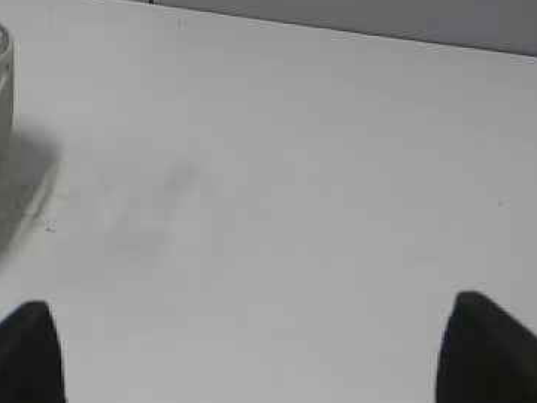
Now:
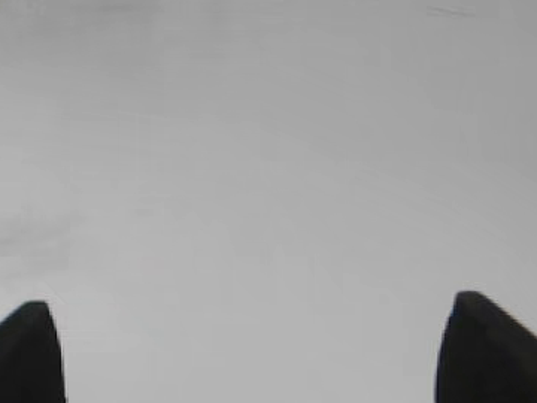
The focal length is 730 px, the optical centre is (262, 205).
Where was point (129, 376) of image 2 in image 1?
out of view
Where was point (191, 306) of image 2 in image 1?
out of view
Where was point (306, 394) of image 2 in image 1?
out of view
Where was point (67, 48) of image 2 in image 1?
[84, 284]
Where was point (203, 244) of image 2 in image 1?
out of view
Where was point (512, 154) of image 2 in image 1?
hidden
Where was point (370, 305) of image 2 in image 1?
out of view
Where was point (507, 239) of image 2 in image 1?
out of view
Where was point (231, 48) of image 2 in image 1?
[231, 285]
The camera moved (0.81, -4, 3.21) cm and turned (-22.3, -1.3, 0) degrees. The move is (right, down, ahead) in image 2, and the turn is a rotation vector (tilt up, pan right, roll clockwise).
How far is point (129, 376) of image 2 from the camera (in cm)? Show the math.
In image 1: out of view, so can't triangulate
Estimated depth ≈ 34.5 cm
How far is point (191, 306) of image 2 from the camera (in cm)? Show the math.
In image 1: out of view, so can't triangulate
Estimated depth ≈ 36.1 cm
